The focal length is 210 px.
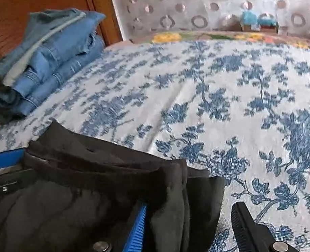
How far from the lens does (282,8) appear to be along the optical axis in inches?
52.76

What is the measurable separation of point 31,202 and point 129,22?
7.310 feet

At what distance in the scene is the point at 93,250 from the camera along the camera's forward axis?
0.070 meters

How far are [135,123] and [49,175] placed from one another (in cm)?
11.0

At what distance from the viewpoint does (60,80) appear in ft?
1.257

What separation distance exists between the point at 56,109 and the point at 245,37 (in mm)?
1100

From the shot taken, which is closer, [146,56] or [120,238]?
[120,238]

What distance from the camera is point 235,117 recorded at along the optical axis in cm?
20.2

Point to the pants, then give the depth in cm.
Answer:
(73, 205), 15.7 cm

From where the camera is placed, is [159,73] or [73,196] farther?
[159,73]

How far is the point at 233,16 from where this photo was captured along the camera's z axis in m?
1.608

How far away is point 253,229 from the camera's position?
0.077 meters

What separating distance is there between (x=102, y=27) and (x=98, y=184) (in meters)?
1.349

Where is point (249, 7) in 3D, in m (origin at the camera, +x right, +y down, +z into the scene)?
(0.754, -1.075, 1.492)

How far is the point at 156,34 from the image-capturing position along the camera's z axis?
1.353 meters

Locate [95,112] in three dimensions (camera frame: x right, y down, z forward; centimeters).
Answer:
(-8.3, -2.1, 28.5)

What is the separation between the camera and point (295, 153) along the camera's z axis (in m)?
0.144

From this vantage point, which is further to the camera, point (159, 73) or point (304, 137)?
point (159, 73)
